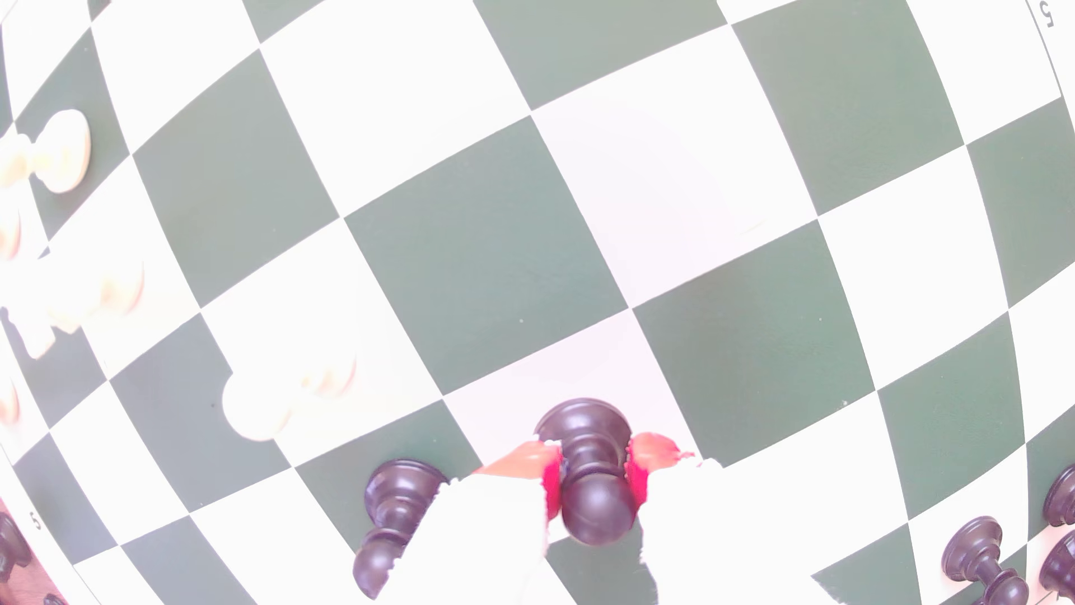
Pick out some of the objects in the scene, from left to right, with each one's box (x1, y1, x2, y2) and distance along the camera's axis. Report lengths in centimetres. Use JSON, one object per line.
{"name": "green and white chessboard", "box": [0, 0, 1075, 605], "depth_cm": 11.6}
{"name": "white chess piece", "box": [0, 109, 91, 193], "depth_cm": 10.2}
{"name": "white chess piece", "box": [0, 250, 144, 359], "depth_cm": 9.3}
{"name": "white chess piece", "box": [222, 353, 356, 441], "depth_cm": 9.4}

